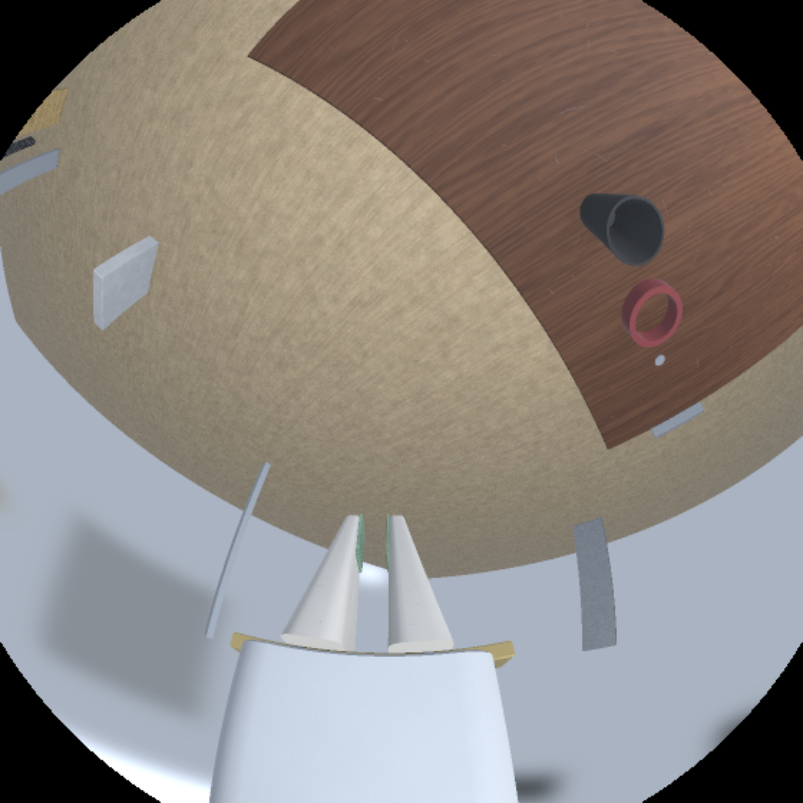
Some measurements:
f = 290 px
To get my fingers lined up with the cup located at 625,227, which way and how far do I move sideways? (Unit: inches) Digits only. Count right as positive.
10.0
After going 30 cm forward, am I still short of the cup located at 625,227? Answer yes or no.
No
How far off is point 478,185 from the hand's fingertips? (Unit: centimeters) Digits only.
31.1
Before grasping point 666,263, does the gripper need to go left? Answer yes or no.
No
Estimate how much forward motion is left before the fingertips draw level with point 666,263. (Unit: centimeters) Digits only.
18.8
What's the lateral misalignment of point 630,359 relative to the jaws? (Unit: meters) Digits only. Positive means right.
0.368
